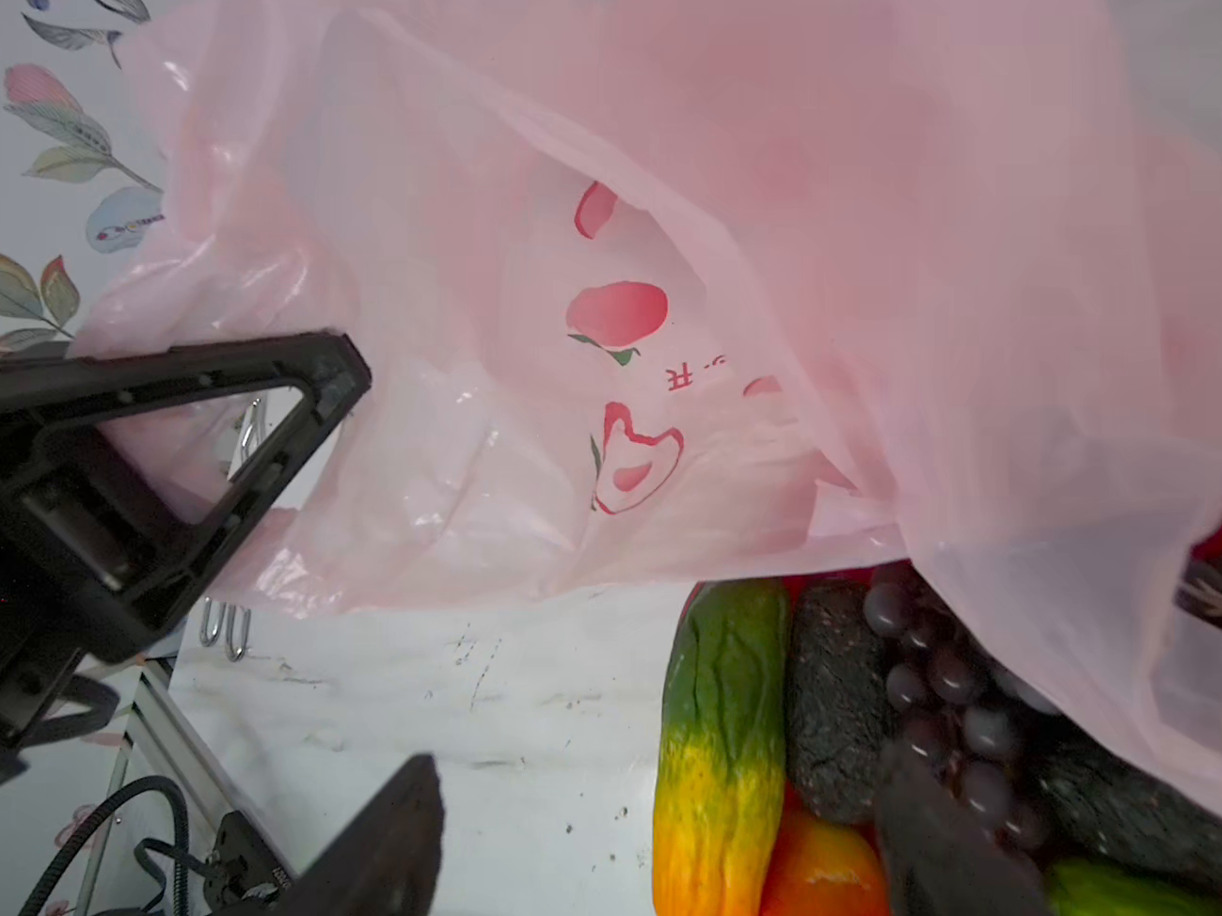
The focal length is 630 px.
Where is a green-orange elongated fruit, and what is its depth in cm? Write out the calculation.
Pixel: (719, 790)
Edge pixels: (659, 759), (784, 768)
Apparent size = sqrt((784 - 659)^2 + (768 - 759)^2) = 125 px
Real size: about 4.6 cm
Distance = focal length * real size / apparent size = 630 * 4.6 / 125 = 23.2 cm
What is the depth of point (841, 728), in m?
0.23
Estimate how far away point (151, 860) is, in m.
0.56
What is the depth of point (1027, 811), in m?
0.20
